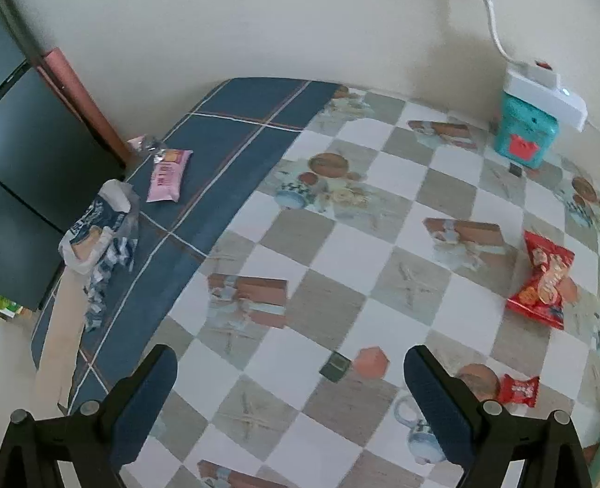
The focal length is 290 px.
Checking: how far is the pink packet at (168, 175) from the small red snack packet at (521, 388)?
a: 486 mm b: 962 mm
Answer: a: 486 mm
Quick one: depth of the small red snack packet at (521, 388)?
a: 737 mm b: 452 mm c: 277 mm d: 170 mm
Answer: d: 170 mm
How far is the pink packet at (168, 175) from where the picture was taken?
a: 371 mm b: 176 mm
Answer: a: 371 mm
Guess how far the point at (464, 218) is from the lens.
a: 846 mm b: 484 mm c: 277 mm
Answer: c: 277 mm
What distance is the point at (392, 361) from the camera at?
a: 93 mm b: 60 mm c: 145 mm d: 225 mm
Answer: d: 225 mm
